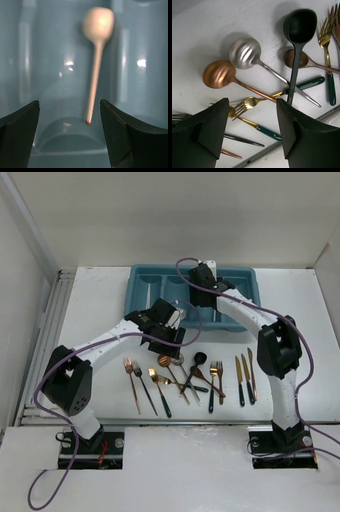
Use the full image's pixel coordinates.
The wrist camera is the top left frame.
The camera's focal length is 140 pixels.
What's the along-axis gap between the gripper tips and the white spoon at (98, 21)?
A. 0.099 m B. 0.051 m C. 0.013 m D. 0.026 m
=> A.
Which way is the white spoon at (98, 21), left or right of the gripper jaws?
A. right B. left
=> A.
